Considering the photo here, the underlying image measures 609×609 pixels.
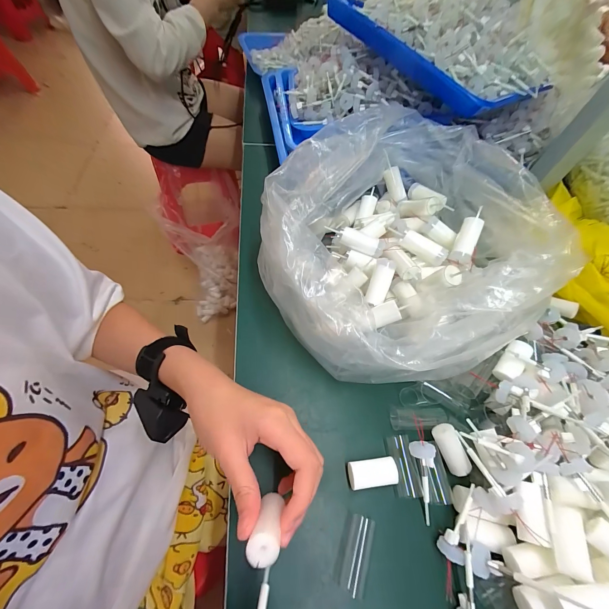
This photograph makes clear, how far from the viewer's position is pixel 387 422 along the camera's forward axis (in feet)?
0.927

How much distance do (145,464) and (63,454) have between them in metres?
0.117

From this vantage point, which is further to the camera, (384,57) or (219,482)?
(384,57)

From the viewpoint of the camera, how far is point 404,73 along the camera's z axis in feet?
1.448

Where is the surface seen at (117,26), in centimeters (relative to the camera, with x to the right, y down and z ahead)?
(-37.9, -56.1, 57.6)

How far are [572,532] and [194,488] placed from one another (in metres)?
0.398

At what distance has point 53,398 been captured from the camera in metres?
0.251

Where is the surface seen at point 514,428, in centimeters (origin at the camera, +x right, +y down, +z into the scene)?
(17.5, 10.3, 23.7)

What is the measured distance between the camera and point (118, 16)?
1.838 ft

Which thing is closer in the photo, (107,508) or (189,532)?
(107,508)

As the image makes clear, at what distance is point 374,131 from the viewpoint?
340 millimetres

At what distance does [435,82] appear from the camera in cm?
37.8

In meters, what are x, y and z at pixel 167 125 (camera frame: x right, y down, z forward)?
(-0.387, -0.505, 0.805)

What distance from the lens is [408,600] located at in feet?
0.725

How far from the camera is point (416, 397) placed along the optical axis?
0.293 meters

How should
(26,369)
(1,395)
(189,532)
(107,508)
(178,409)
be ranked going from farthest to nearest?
(189,532) → (107,508) → (178,409) → (26,369) → (1,395)

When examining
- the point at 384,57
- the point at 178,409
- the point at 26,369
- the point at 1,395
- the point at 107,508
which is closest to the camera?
the point at 1,395

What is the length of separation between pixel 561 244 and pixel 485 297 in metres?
0.076

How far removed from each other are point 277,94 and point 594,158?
531mm

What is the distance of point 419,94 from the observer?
1.492 feet

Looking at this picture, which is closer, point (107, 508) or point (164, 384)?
point (164, 384)

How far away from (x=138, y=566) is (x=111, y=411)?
184 millimetres

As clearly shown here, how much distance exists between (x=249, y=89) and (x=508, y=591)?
33.02 inches
